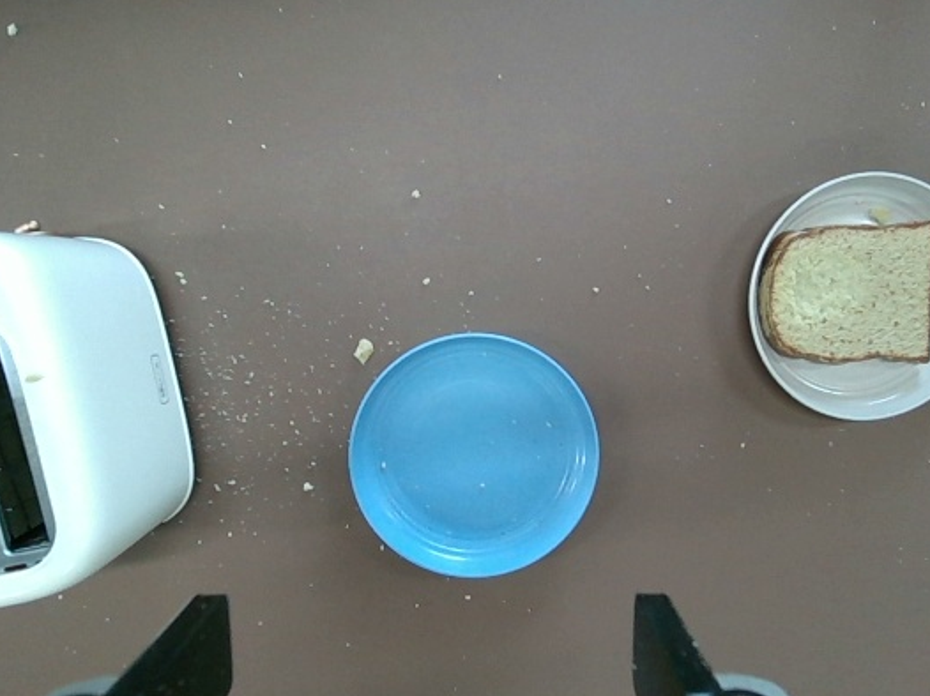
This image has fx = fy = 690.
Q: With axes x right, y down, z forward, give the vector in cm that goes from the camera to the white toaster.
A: (-25.0, -1.2, 38.6)
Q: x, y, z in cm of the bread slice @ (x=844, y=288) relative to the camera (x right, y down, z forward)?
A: (29.1, -4.9, 54.1)
